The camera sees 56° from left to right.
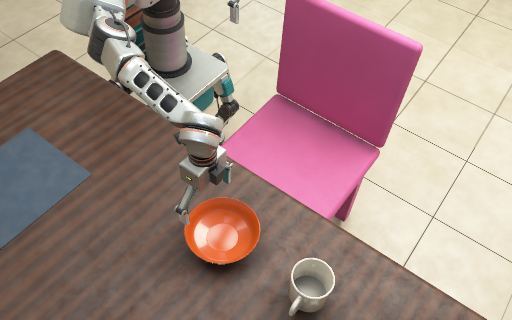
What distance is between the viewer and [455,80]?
9.233 ft

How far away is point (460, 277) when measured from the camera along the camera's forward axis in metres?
2.040

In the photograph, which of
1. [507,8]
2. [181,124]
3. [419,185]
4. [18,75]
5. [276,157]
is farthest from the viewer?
[507,8]

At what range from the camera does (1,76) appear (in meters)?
2.661

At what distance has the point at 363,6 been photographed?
323.3 cm

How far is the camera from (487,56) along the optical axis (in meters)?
2.965

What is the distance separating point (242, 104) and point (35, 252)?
159.2 centimetres

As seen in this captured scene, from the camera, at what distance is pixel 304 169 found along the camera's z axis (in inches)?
69.07

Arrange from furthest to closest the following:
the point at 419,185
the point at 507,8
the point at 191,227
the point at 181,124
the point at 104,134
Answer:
1. the point at 507,8
2. the point at 419,185
3. the point at 104,134
4. the point at 191,227
5. the point at 181,124

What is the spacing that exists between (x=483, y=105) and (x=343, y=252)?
188.7cm

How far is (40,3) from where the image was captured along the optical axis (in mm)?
3089

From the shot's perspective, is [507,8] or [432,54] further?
[507,8]

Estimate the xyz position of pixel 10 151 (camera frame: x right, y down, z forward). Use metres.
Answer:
(-0.706, -0.024, 1.375)

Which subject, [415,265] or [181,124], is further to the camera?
[415,265]

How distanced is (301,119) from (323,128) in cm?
9.5

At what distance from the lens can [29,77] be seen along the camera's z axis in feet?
5.155

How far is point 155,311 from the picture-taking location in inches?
43.85

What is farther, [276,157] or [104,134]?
[276,157]

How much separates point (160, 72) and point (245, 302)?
3.559 feet

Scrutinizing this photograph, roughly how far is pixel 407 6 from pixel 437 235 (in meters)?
1.779

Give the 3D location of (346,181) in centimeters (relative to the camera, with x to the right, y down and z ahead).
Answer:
(32.7, 7.8, 173.0)

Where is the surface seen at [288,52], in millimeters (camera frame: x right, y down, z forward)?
(122, -403, 1790)

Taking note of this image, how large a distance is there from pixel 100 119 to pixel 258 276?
70.1 centimetres
